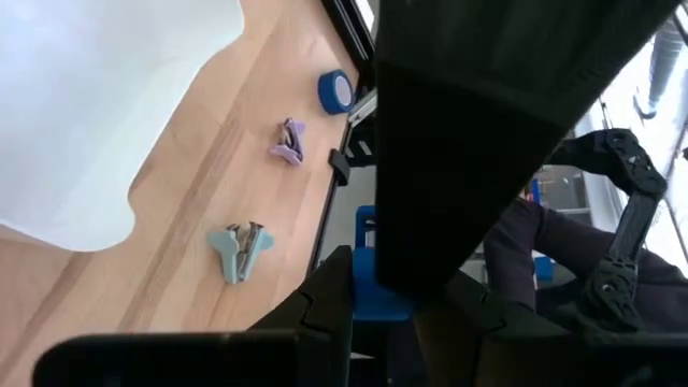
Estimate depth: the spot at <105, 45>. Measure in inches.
9.3 inches

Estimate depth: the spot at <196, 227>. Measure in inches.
11.4 inches

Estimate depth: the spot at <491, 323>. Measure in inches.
2.4 inches

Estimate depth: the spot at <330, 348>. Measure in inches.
2.2 inches

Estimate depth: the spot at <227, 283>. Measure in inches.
12.3 inches

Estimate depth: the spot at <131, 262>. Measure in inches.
9.5 inches

